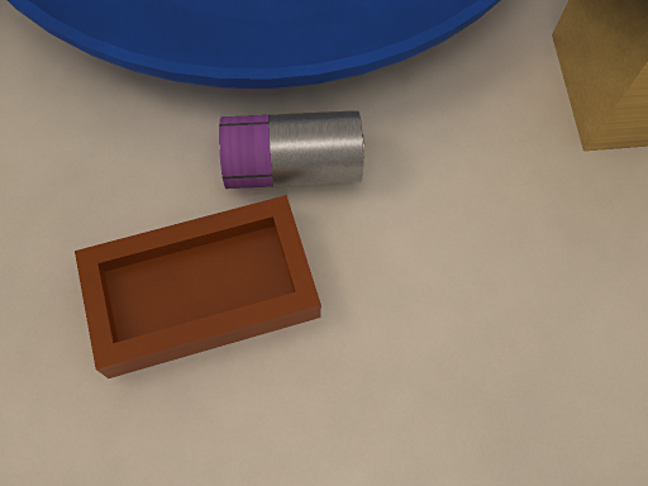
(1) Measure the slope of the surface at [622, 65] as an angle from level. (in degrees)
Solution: 90 degrees
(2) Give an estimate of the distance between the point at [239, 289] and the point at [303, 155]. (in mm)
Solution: 51 mm
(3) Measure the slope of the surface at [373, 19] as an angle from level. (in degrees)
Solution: 18 degrees
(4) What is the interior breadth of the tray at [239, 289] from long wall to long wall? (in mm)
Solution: 29 mm
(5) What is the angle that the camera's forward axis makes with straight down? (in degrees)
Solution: 22 degrees
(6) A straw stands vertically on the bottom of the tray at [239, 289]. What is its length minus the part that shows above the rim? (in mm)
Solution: 8 mm
